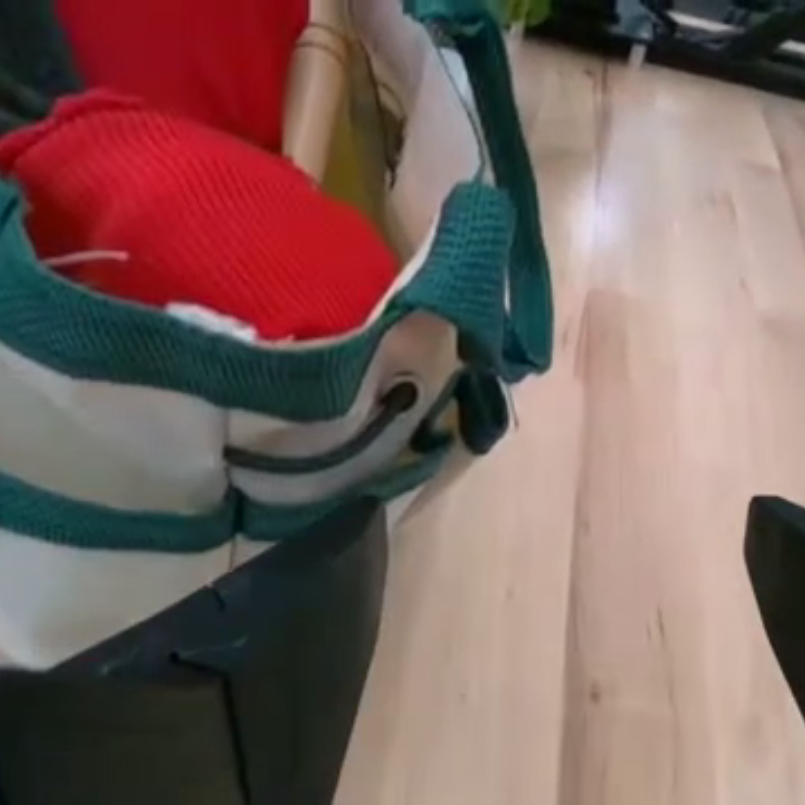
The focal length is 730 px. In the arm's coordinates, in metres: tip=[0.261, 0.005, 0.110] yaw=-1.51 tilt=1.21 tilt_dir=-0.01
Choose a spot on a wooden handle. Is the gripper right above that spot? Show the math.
Wooden handle: pixel (318, 90)
Where the gripper would land: below the picture
Error right in the picture ≈ -0.061 m
Error up in the picture ≈ 0.114 m
Picture right, in the arm's axes = (cos(yaw), sin(yaw)) = (cos(-1.51), sin(-1.51)) = (0.061, -0.998)
Picture up, in the arm's axes = (-sin(yaw), cos(yaw)) = (0.998, 0.061)
Move = error right * picture right + error up * picture up = -0.061 * (0.061, -0.998) + 0.114 * (0.998, 0.061) = (0.110, 0.068) m
New position = tip + move = (0.261, 0.005) + (0.110, 0.068) = (0.371, 0.073) m
Distance to move = sqrt(0.110^2 + 0.068^2) = 0.129 m
Lined up (within 0.02 m)? 0.129 >= 0.02, so no
